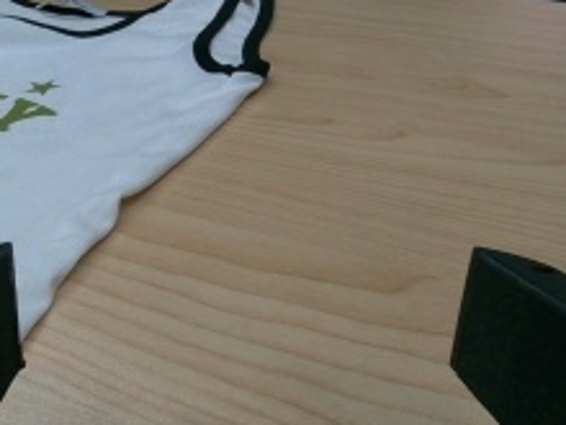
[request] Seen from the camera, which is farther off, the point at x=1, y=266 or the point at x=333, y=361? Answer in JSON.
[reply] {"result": "point at x=333, y=361"}
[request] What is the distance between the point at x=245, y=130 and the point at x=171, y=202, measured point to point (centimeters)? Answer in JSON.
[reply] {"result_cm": 6.6}
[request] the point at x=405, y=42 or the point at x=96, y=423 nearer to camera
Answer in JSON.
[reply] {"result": "point at x=96, y=423"}
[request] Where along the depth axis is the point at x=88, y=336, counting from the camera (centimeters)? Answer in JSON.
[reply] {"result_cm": 15.4}
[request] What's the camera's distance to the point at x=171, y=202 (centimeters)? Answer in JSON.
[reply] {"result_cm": 21.0}
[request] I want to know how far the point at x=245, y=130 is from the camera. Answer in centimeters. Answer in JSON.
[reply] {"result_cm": 26.1}
